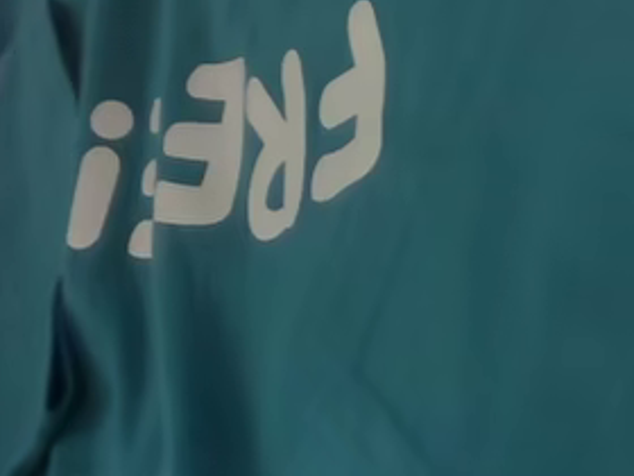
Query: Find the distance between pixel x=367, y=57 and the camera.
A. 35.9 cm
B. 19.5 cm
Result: A.
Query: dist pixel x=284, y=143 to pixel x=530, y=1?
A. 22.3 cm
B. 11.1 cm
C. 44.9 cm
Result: B.
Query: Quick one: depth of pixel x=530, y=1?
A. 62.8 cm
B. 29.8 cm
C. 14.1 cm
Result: B.
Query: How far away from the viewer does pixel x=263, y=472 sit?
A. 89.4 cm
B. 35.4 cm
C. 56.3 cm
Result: B.
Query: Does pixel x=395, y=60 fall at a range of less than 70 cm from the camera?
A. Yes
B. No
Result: A.
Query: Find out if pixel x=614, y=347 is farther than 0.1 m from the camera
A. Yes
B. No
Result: A.
